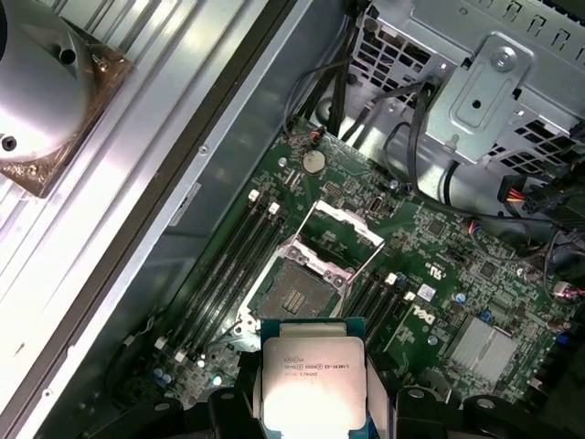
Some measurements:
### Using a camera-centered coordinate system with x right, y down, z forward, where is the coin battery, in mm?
(18, -54, 319)

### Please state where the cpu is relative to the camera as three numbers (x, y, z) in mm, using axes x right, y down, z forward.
(8, 62, 144)

